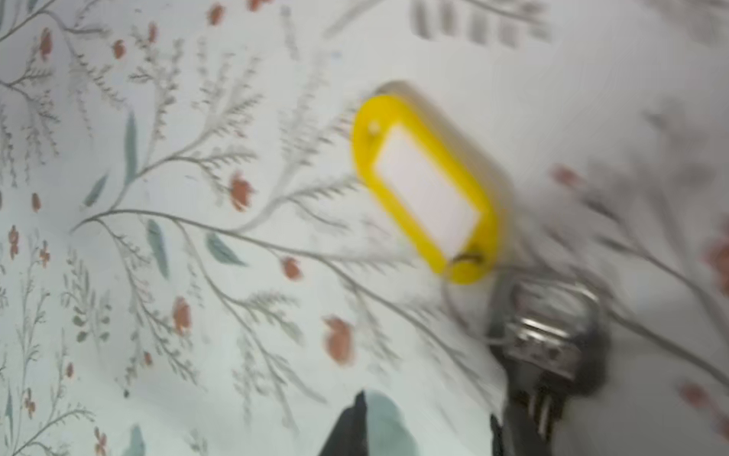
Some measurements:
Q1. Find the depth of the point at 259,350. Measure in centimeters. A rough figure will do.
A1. I'd estimate 17 centimeters.

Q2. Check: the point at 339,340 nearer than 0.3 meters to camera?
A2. Yes.

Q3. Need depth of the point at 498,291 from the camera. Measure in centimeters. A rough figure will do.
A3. Looks like 11 centimeters.

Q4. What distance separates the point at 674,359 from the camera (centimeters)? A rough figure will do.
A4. I'd estimate 9 centimeters.

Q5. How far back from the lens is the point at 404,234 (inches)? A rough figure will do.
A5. Its depth is about 5 inches.

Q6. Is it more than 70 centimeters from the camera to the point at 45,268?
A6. No.

